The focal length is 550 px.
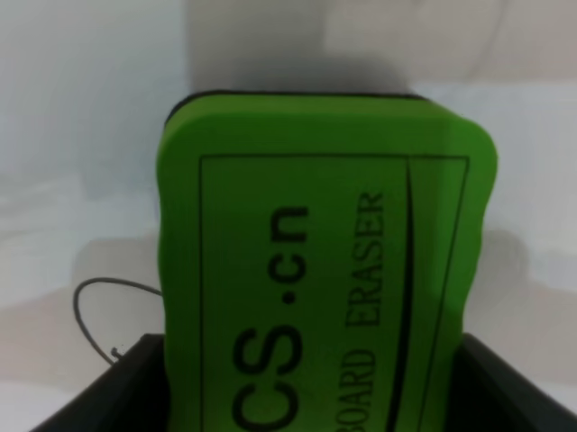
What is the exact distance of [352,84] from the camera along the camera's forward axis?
0.130 meters

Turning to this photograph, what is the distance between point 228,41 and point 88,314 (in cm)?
8.3

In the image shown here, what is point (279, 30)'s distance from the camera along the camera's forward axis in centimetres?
12.4

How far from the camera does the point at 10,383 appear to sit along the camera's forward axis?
0.160 metres

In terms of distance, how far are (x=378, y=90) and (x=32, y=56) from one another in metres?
0.080

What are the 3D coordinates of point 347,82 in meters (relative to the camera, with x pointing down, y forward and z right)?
(-0.033, 0.130, 0.013)

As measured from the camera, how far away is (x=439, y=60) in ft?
0.421

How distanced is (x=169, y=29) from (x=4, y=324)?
3.65 inches

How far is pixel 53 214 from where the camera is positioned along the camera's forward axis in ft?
0.458

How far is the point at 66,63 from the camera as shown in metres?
0.125

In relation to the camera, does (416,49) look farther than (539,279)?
No

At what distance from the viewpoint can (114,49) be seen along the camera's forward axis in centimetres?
12.4

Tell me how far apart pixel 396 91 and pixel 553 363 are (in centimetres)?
10.5

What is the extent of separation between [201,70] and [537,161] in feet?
0.287

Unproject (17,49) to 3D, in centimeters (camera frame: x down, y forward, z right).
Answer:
(-3.8, 12.4, -6.2)

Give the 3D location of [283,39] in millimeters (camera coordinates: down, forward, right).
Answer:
(-41, 125, -2)

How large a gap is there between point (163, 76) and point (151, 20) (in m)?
0.012

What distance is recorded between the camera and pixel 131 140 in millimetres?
133

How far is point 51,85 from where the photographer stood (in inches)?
5.01
